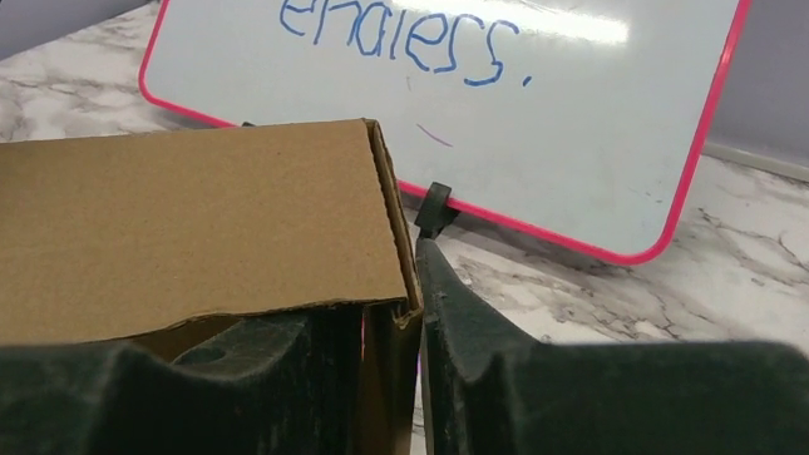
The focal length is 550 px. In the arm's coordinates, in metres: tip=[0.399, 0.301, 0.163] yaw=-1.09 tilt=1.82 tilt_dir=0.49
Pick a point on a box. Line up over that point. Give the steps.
Box: at (139, 237)
Where the gripper would land: (388, 250)
Error right in the image ~ -0.045 m
Error up in the image ~ -0.036 m, ignoring height (the point only appears above the landing spot because of the viewpoint)
Image right, in the arm's axes = (cos(yaw), sin(yaw)) = (cos(-1.09), sin(-1.09)) = (0.462, -0.887)
Image up, in the arm's axes = (-sin(yaw), cos(yaw)) = (0.887, 0.462)
Move = error right * image right + error up * image up = -0.045 * (0.462, -0.887) + (-0.036) * (0.887, 0.462) = (-0.053, 0.023) m
Goal = tip + move = (0.399, 0.301) + (-0.053, 0.023) = (0.346, 0.324) m
Distance to move = sqrt((-0.053)**2 + 0.023**2) = 0.058 m
Lined up already (within 0.02 m)? 0.058 >= 0.02, so no
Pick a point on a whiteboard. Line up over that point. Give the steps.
Whiteboard: at (504, 14)
Where the gripper would land: (388, 250)
Error right in the image ~ 0.068 m
Error up in the image ~ 0.239 m
Image right, in the arm's axes = (cos(yaw), sin(yaw)) = (cos(-1.09), sin(-1.09)) = (0.462, -0.887)
Image up, in the arm's axes = (-sin(yaw), cos(yaw)) = (0.887, 0.462)
Move = error right * image right + error up * image up = 0.068 * (0.462, -0.887) + 0.239 * (0.887, 0.462) = (0.243, 0.050) m
Goal = tip + move = (0.399, 0.301) + (0.243, 0.050) = (0.642, 0.351) m
Distance to move = sqrt(0.243**2 + 0.050**2) = 0.248 m
Lined up already (within 0.02 m)? 0.248 >= 0.02, so no
